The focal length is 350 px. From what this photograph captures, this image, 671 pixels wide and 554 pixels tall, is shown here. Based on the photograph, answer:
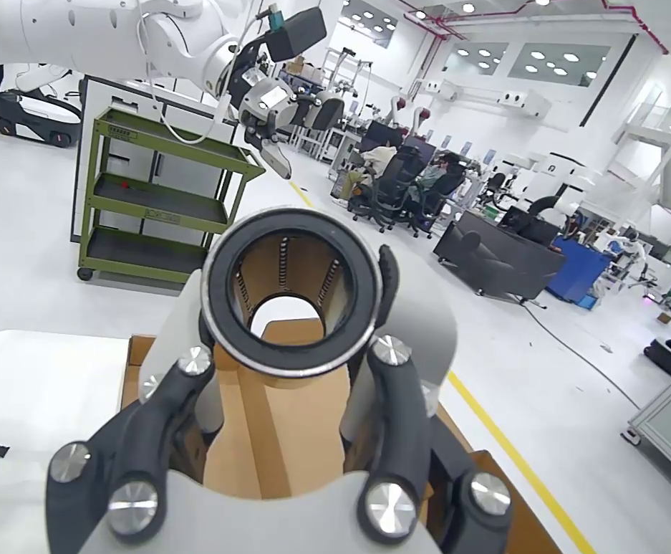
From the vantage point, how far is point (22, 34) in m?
0.334

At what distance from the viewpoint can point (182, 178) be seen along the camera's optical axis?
5.391 feet

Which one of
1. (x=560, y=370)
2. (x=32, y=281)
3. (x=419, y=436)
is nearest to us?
(x=419, y=436)

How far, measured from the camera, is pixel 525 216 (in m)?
3.343

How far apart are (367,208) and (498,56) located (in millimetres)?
4715

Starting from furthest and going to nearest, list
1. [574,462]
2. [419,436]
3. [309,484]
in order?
[574,462] → [309,484] → [419,436]

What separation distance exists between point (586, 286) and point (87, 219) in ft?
16.254

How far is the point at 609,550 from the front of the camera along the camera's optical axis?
151.4cm

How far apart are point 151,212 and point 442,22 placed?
736.6 centimetres

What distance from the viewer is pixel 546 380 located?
8.688 ft

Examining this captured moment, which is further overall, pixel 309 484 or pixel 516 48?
pixel 516 48

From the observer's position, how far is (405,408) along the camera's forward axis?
0.255 feet

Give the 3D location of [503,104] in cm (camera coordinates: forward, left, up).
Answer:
(634.7, -291.4, 300.2)

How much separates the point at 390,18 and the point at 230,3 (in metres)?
2.945

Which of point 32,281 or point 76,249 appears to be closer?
point 32,281

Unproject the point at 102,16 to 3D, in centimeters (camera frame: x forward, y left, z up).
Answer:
(34.8, 27.0, 30.7)

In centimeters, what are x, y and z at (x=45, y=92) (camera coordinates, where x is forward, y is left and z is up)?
(265.6, 262.6, 169.9)

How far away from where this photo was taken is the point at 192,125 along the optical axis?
154.3cm

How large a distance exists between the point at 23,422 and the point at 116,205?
3.849 ft

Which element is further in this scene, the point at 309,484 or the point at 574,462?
the point at 574,462

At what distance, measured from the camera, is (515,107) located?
20.453 feet

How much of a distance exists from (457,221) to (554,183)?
970 mm

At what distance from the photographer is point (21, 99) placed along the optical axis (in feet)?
7.697
